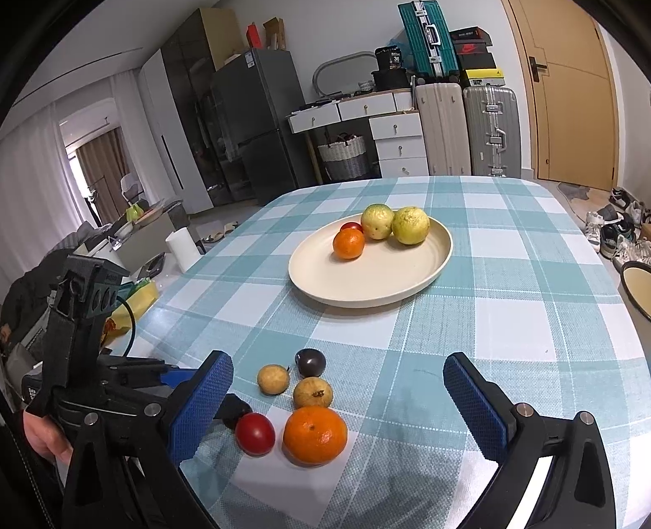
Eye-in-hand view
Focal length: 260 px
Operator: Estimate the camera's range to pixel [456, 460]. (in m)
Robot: 0.109m.
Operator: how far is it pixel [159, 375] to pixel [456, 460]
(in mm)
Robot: 242mm.
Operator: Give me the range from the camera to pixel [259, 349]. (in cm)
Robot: 24.4cm.
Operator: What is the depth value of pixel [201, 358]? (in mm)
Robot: 253mm.
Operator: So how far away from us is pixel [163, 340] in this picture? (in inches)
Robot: 11.9in.
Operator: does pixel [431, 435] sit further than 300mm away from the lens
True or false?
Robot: False.
